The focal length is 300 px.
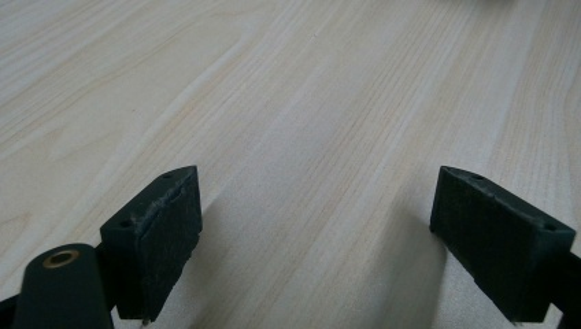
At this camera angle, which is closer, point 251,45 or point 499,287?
point 499,287

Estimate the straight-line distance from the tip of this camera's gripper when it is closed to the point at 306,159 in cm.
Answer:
1.0

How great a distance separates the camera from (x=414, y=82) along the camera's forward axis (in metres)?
0.134

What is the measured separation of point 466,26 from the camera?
0.154m

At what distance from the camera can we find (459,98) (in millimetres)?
130

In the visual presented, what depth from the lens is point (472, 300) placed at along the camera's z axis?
9.2cm

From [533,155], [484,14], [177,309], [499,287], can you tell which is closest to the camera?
[499,287]

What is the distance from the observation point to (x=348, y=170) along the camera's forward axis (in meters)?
0.113

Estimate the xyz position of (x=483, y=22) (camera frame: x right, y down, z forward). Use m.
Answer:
(0.101, -0.075, 0.155)

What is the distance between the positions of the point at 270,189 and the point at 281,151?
0.66 inches

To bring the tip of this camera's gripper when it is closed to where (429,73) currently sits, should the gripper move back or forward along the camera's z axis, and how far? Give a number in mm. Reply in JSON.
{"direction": "forward", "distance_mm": 24}

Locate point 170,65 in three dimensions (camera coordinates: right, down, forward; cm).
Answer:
(-5.7, -4.7, 14.0)

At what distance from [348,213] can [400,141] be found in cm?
3.8

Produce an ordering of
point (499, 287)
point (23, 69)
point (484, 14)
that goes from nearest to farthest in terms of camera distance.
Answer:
1. point (499, 287)
2. point (23, 69)
3. point (484, 14)

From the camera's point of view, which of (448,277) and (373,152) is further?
(373,152)

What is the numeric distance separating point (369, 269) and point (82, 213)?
10.1 centimetres

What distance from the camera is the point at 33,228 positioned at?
4.00 inches

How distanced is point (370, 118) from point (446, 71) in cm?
4.7

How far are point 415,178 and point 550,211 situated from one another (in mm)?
48

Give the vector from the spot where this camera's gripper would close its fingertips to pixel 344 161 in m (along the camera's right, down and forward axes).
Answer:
(0.011, -0.009, 0.001)

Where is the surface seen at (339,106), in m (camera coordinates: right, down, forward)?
(0.021, -0.025, 0.128)

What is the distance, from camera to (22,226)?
10.2cm

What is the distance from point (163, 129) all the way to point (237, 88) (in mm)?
36

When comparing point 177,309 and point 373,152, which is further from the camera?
point 373,152

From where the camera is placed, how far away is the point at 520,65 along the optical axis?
0.459ft

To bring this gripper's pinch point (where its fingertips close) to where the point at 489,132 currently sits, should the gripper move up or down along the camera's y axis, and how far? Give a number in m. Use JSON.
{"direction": "up", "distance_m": 0.021}

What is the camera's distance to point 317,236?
101 mm
